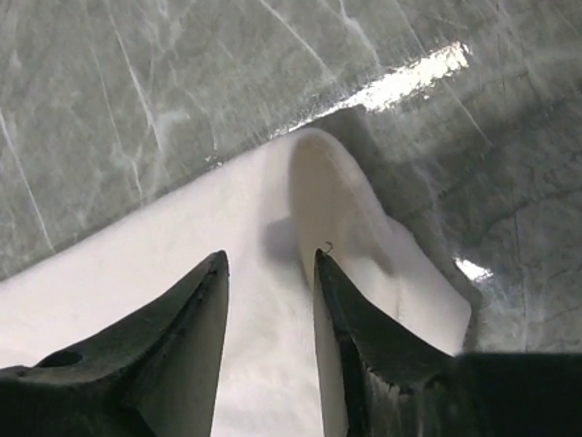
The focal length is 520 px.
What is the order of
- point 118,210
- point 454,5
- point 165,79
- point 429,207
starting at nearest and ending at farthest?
point 454,5 → point 429,207 → point 165,79 → point 118,210

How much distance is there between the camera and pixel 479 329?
0.150m

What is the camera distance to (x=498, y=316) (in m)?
0.145

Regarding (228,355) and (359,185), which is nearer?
(359,185)

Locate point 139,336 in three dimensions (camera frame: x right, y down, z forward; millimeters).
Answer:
(-25, 20, 87)

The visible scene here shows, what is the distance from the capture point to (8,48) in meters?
0.235

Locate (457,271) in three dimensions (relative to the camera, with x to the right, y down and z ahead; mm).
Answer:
(47, 15, 147)

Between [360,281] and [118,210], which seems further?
[118,210]

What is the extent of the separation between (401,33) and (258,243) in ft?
0.285

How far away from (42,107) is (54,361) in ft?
0.640

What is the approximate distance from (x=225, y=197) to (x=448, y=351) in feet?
0.296

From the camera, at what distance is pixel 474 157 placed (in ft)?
0.433

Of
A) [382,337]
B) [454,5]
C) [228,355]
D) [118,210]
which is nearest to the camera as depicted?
[382,337]

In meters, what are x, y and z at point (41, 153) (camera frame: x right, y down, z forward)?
(-0.123, -0.032, 0.254)

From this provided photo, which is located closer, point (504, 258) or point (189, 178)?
point (504, 258)

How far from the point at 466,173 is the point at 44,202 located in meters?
0.223

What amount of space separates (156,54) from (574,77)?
134 millimetres

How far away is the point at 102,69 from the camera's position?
0.665ft

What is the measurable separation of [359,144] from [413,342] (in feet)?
0.251

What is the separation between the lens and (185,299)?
107 millimetres

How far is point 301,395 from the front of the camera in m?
0.201

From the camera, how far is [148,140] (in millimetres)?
203

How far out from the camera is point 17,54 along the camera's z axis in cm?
23.3
